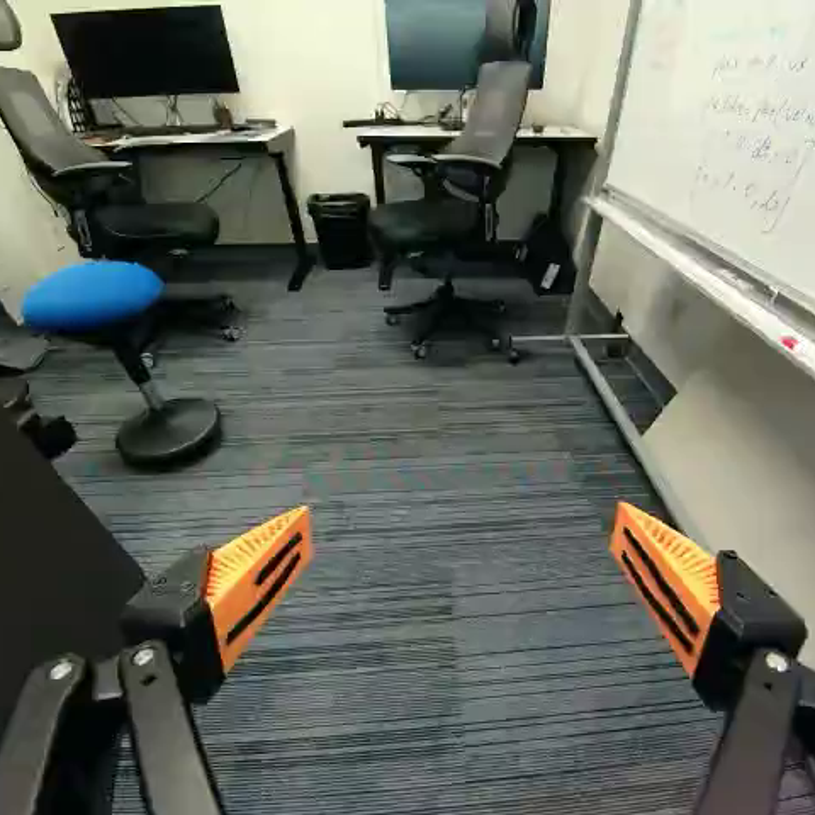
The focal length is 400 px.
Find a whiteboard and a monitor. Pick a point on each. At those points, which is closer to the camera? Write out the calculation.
Whiteboard: at (802, 131), depth ≈ 65.8 cm
Monitor: at (134, 51), depth ≈ 190.8 cm
Comparison: 65.8 < 190.8
Closer to the camera: whiteboard
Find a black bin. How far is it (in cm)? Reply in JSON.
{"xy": [342, 213], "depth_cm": 247.1}
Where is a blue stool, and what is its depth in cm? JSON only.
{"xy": [95, 301], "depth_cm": 96.4}
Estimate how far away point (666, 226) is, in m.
1.038
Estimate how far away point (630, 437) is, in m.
1.337
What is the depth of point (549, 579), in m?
1.043
